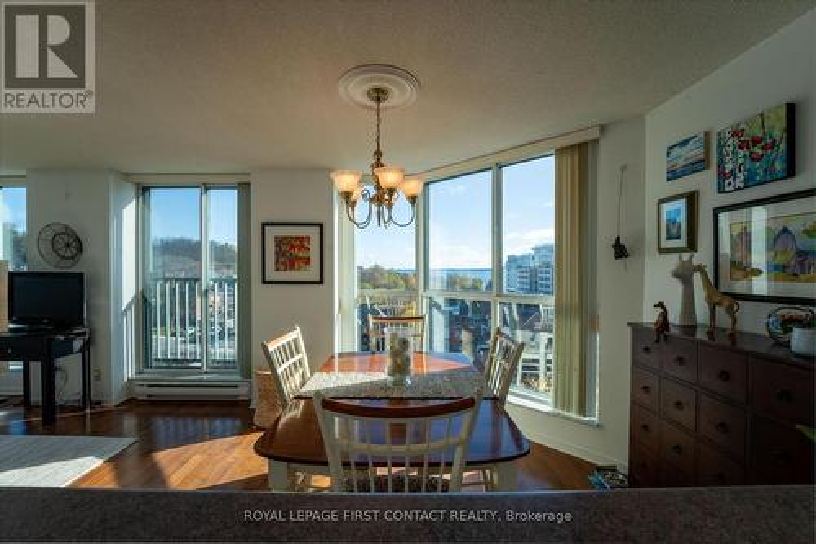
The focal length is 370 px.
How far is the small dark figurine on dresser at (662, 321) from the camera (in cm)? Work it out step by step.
Endpoints: (661, 300), (662, 340)
Physical span ≈ 18.2 cm
Span in the image = √((662 - 661)² + (340 - 300)²) = 40 px
Distance = focal length × physical span / span in the image = 370 × 18.2 / 40 = 168.3 cm
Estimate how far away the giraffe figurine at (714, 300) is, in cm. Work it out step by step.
Endpoints: (696, 264), (712, 333)
Physical span ≈ 31.2 cm
Span in the image = √((712 - 696)² + (333 - 264)²) = 71 px
Distance = focal length × physical span / span in the image = 370 × 31.2 / 71 = 162.6 cm
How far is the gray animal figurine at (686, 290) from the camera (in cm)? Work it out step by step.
Endpoints: (682, 254), (684, 327)
Physical span ≈ 35.5 cm
Span in the image = √((684 - 682)² + (327 - 254)²) = 73 px
Distance = focal length × physical span / span in the image = 370 × 35.5 / 73 = 179.9 cm
